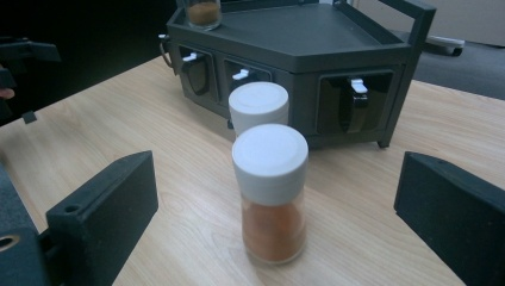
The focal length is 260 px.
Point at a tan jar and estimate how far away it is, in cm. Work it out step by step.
Location: (259, 106)
Edge pixels: (230, 112), (289, 99)
Size in pixels = √((289 - 230)² + (112 - 99)²) = 60 px
Actual size ≈ 6.2 cm
Depth = focal length · actual size / size in pixels = 260 · 6.2 / 60 = 26.9 cm
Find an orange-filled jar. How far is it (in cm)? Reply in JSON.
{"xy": [270, 193], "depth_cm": 20.4}
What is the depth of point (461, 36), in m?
1.357
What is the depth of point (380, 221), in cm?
31.6
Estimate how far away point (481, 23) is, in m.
1.269
